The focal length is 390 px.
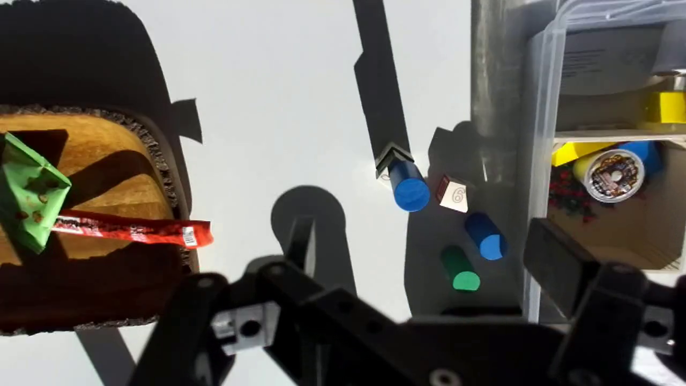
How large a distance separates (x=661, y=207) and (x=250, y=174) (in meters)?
0.432

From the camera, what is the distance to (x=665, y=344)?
11.3 cm

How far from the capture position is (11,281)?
18.93 inches

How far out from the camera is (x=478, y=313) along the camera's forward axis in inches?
19.53

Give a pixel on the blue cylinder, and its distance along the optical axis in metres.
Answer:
[411, 193], 0.322 metres

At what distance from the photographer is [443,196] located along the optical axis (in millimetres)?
417

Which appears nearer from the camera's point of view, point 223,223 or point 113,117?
point 113,117

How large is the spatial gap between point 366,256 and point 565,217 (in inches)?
8.82

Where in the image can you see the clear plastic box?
(544, 160)

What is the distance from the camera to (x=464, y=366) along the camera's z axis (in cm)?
7.2

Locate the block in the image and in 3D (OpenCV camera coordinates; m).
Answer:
(383, 167), at (0.037, -0.027, 0.389)

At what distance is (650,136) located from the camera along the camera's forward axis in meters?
0.349

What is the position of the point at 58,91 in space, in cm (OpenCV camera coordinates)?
(-30.9, -11.1, 42.3)

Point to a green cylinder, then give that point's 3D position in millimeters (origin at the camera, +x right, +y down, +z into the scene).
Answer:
(462,271), at (123, 81, 413)

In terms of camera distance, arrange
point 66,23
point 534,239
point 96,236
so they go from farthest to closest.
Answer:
point 96,236, point 66,23, point 534,239

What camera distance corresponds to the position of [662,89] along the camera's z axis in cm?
39.4

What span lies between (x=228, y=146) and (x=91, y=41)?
0.560 feet

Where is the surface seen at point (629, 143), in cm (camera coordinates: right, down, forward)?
(27.1, -4.8, 37.5)

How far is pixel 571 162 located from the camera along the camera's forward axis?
0.402 meters

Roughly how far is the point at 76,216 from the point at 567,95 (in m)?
0.531

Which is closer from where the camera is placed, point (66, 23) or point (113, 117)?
point (113, 117)
